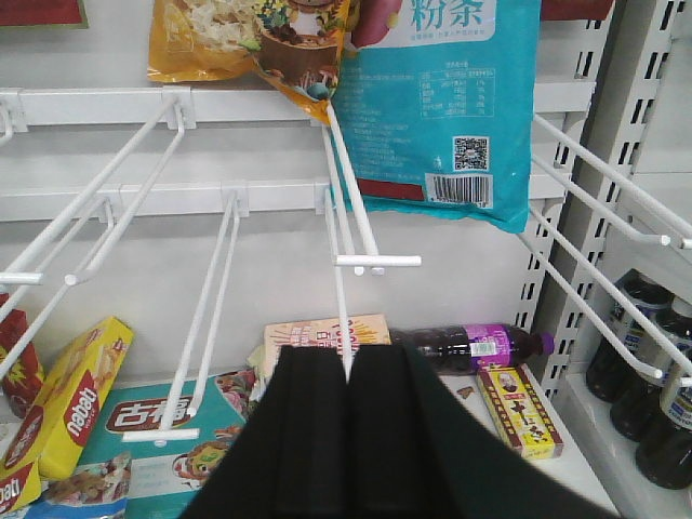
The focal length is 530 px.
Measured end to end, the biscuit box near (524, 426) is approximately 4.6 inches.
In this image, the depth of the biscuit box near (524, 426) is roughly 23.7 inches.
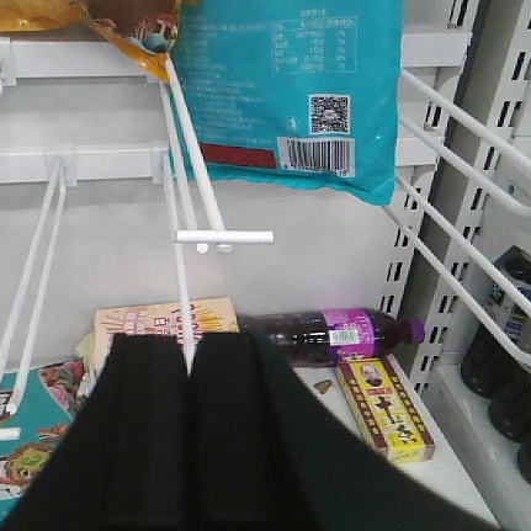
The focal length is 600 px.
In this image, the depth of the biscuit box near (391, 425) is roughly 23.7 inches.
